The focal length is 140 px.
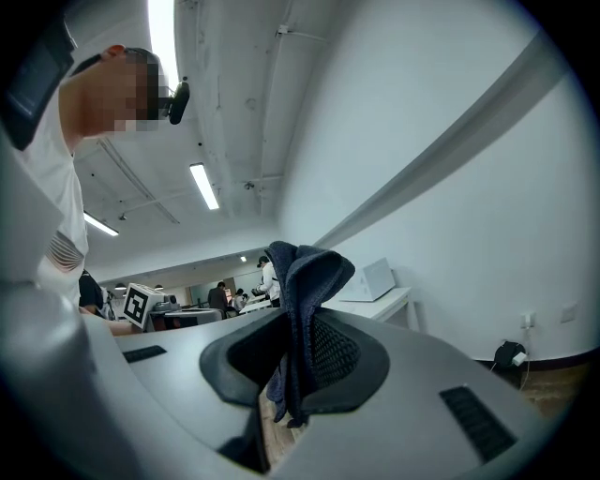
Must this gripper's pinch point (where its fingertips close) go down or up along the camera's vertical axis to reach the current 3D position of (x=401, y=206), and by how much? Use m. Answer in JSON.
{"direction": "up", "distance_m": 0.285}

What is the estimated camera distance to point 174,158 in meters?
1.823

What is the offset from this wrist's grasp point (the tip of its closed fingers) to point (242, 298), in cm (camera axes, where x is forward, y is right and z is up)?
(399.6, -173.8, -189.0)

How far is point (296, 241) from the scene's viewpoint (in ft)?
9.345

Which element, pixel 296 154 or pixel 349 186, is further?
pixel 296 154

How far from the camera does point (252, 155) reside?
7.813 feet

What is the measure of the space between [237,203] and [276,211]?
1092mm

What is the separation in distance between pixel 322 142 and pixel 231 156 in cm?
176.6

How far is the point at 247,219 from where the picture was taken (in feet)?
13.410

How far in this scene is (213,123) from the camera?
1.523 m

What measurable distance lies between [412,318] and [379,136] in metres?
1.287

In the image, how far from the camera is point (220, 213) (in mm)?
3835

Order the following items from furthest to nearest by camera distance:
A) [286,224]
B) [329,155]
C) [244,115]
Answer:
[286,224] > [244,115] > [329,155]

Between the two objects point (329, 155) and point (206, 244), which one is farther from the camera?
point (206, 244)

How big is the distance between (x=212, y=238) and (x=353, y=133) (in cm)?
400.7

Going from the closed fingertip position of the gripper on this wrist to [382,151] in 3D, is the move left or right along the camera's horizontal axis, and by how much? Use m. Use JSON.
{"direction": "right", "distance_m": 0.588}

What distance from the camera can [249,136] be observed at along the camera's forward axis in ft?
6.558

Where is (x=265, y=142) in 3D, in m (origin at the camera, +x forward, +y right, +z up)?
(1.897, -0.484, 1.439)

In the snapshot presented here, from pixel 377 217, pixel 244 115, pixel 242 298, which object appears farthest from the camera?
pixel 242 298

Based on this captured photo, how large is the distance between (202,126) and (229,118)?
1.343 feet

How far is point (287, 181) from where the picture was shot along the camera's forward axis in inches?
104.84

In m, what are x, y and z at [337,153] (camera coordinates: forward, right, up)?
(1.213, 0.387, 0.806)

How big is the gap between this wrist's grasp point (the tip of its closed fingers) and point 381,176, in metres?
1.082

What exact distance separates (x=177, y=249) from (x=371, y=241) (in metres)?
4.517

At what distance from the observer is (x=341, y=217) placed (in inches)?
55.02

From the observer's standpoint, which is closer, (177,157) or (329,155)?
(329,155)

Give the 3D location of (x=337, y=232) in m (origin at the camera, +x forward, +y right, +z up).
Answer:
(1.789, 0.523, 0.068)
